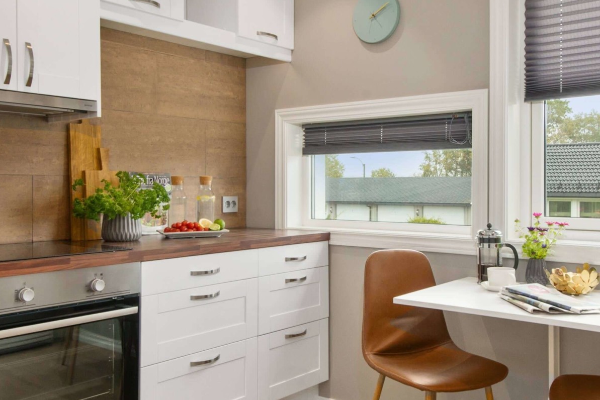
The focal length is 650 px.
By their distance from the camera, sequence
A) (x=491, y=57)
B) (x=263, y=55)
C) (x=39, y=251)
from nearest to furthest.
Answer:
(x=39, y=251) < (x=491, y=57) < (x=263, y=55)

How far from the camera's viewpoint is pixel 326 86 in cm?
349

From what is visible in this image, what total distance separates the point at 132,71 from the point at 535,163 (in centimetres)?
195

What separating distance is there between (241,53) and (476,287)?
180 centimetres

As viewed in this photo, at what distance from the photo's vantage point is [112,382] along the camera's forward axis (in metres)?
2.45

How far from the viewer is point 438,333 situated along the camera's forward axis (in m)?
2.89

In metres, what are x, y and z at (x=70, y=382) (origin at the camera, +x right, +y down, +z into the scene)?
(-0.80, 0.64, 2.30)

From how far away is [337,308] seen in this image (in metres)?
3.41

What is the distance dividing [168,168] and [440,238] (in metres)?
1.43

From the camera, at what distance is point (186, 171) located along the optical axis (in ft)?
11.4

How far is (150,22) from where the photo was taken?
9.70 ft

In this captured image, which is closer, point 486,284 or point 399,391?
point 486,284

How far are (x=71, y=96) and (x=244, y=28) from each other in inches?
42.8

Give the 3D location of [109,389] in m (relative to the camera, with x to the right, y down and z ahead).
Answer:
(-0.70, 0.71, 2.44)

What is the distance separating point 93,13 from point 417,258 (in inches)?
67.8

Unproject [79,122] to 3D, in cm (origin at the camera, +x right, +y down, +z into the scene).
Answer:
(-98, -34, 297)

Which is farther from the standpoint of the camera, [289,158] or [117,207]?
[289,158]

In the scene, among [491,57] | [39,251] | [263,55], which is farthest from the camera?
[263,55]

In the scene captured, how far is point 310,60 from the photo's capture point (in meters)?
3.56

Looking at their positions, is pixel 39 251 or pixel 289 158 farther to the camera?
pixel 289 158

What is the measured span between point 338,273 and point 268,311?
51cm

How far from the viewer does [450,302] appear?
2.31 metres

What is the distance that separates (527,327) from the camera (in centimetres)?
272
